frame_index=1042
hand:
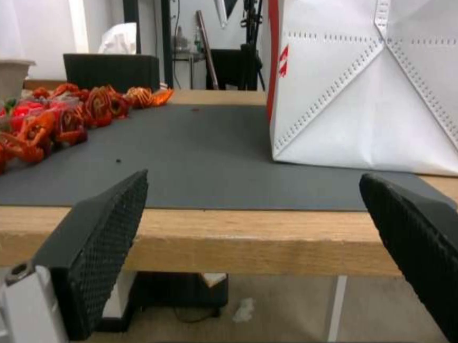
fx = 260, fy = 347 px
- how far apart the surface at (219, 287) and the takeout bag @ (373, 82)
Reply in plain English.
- 1.120 meters
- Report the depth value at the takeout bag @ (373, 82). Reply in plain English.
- It's roughly 0.239 meters from the lens.
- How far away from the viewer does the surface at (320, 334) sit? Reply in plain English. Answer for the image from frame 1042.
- I'd say 1.097 meters.
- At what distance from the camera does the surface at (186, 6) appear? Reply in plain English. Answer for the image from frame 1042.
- Roughly 2.644 meters from the viewpoint.
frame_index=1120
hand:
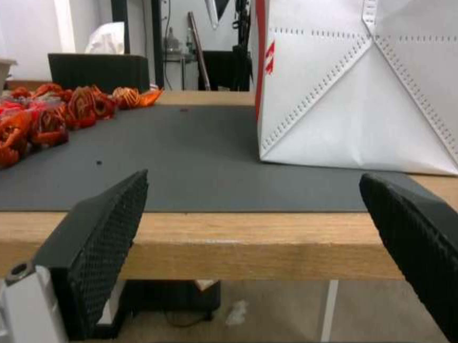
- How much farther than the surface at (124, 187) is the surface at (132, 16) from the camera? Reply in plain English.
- That's about 0.908 meters.
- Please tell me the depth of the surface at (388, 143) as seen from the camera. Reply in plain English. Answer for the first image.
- About 0.247 meters.
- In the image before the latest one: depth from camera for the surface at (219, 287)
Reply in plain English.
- It's roughly 1.234 meters from the lens.
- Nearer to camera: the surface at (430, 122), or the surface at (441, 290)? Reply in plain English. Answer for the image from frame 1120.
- The surface at (441, 290) is closest.
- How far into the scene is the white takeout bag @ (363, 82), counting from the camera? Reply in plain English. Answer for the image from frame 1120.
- That's 0.234 meters.
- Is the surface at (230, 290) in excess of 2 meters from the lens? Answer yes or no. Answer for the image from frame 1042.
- no
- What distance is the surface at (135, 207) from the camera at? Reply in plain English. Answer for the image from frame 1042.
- 0.108 meters or so.
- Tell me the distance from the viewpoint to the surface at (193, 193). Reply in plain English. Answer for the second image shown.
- Approximately 0.209 meters.
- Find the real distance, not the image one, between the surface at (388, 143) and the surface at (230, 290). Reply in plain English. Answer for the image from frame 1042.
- I'd say 1.148 meters.
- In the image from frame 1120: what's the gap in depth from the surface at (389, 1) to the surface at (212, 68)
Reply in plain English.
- It's 2.551 meters deeper.
